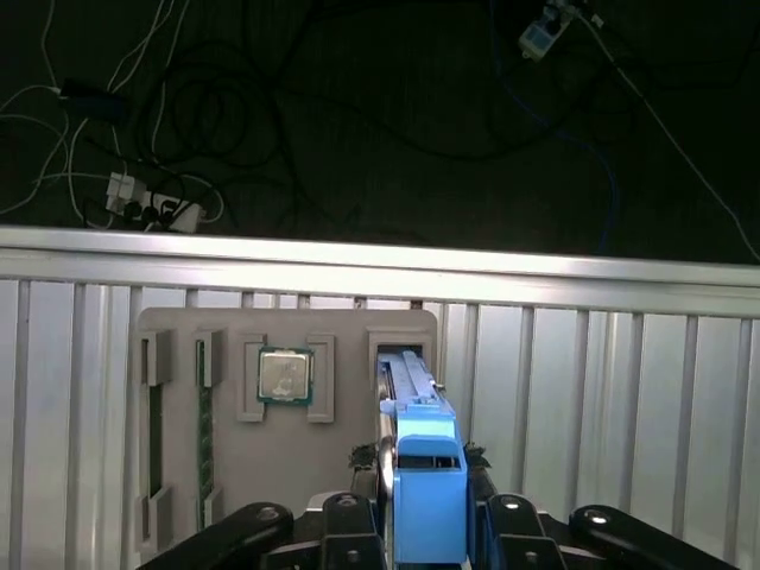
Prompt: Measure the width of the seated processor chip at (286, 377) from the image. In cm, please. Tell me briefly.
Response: A grasp on the seated processor chip at (286, 377) requires a jaw opening of about 3.5cm.

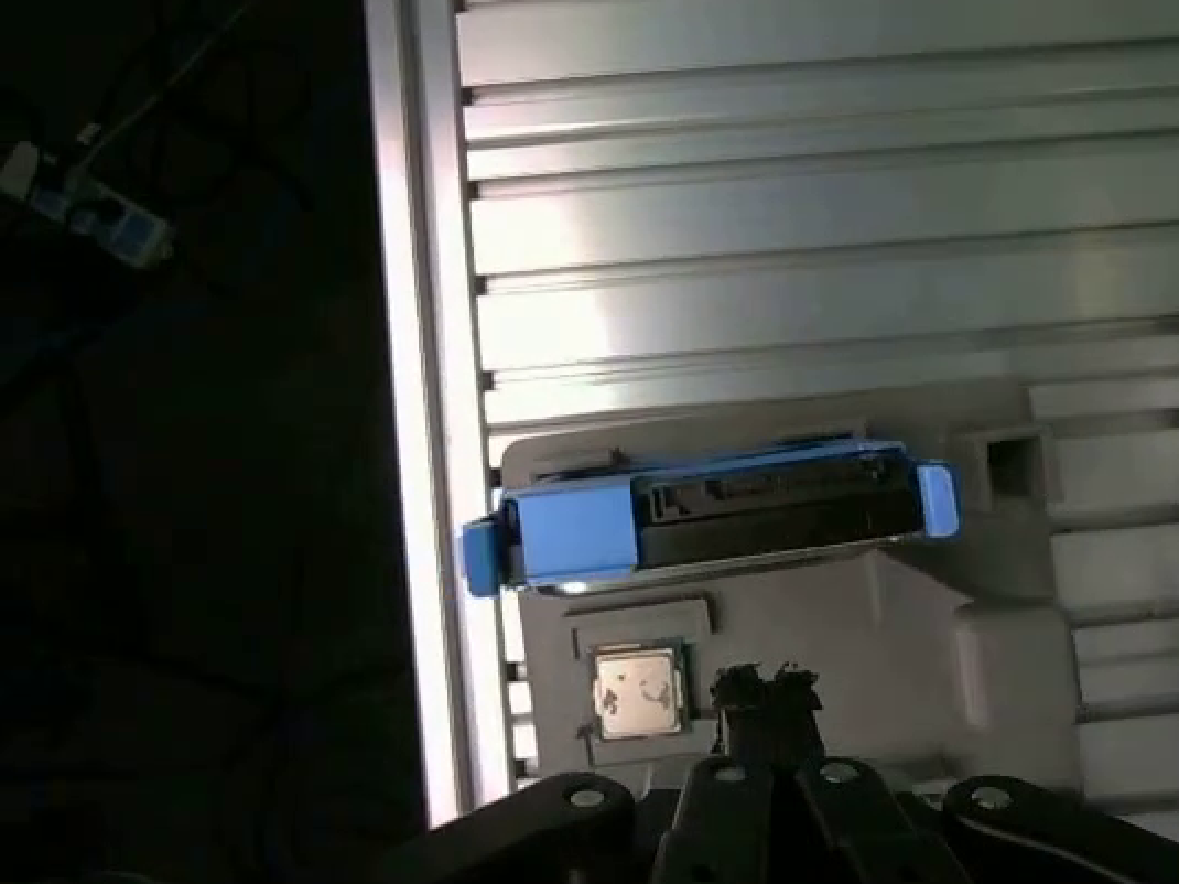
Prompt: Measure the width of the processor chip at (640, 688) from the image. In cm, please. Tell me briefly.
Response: A grasp on the processor chip at (640, 688) requires a jaw opening of about 3.6cm.

